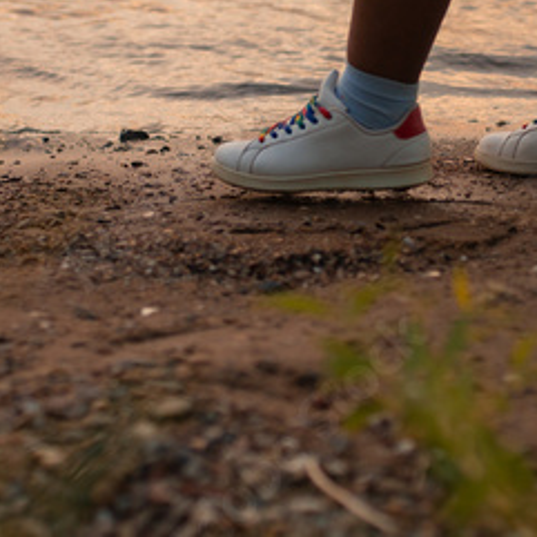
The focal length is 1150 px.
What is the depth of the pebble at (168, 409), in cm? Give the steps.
Edges: (149, 410), (192, 405)
True size ≈ 4.5 cm
Size in the image = √((192 − 149)² + (410 − 405)²) = 43 px
Depth = focal length × true size ÷ size in the image = 1150 × 4.5 ÷ 43 = 120.3 cm
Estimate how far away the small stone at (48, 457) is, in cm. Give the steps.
Edges: (30, 448), (66, 456)
True size ≈ 3.5 cm
Size in the image = √((66 − 30)² + (456 − 448)²) = 37 px
Depth = focal length × true size ÷ size in the image = 1150 × 3.5 ÷ 37 = 108.8 cm
